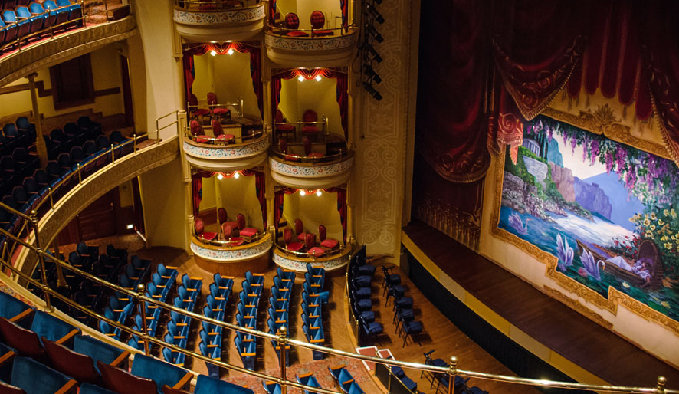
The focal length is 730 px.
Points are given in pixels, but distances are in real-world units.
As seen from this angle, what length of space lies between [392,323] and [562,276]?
3365mm

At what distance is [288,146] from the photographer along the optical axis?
50.4 feet

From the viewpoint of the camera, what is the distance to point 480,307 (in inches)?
507

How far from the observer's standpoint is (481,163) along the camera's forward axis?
13876 mm

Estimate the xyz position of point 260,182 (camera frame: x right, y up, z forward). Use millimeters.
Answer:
(-1700, 306, 15890)

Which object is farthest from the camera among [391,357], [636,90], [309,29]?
[309,29]

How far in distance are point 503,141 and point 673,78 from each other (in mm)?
3568

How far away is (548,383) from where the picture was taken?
158 inches

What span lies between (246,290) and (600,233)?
6634 mm

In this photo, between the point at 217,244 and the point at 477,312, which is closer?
the point at 477,312

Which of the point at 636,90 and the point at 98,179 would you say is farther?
the point at 98,179

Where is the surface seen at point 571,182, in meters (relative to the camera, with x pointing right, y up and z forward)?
(3.86, 0.25, 12.13)

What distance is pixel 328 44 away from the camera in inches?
562

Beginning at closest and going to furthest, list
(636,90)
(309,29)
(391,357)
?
1. (636,90)
2. (391,357)
3. (309,29)

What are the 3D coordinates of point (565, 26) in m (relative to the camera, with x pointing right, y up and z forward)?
(3.60, 2.71, 11.63)

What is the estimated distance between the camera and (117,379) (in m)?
4.49

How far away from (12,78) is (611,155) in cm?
937

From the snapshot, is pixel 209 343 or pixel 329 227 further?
pixel 329 227

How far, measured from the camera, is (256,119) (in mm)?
16016

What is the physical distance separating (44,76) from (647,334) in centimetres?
1263

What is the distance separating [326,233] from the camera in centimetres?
1658

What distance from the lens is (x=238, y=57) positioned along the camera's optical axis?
15847mm

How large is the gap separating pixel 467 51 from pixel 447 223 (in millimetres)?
3628
